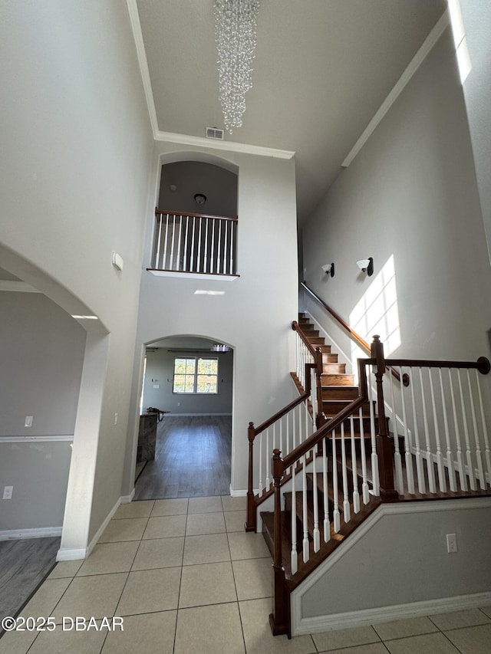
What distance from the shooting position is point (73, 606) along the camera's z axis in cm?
194

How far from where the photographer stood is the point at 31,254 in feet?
5.03

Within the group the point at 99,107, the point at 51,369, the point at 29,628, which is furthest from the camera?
the point at 51,369

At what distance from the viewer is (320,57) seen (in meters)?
3.51

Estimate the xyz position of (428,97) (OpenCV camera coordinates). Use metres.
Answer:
(2.17, -2.72, 3.26)

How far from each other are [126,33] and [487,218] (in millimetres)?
4088

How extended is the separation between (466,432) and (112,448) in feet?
11.2

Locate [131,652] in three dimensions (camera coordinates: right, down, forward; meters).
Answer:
(-0.67, 1.91, 1.61)

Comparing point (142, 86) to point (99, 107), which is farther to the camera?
point (142, 86)

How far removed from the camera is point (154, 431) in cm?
563

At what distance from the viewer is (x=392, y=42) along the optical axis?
333 centimetres

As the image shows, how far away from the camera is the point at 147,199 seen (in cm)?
430

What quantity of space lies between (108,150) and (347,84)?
3.40m

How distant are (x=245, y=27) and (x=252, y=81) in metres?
0.63

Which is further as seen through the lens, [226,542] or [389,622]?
[226,542]

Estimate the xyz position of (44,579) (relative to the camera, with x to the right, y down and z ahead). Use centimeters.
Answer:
(-162, 203, 221)

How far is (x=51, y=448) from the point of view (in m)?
3.03

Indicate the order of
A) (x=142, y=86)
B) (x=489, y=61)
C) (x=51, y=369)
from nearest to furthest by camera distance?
(x=489, y=61) → (x=51, y=369) → (x=142, y=86)

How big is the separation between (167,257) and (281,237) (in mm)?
2045

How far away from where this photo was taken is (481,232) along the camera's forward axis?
8.21 ft

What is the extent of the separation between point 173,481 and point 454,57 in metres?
6.41

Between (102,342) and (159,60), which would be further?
(159,60)

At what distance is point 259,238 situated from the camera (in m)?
4.60
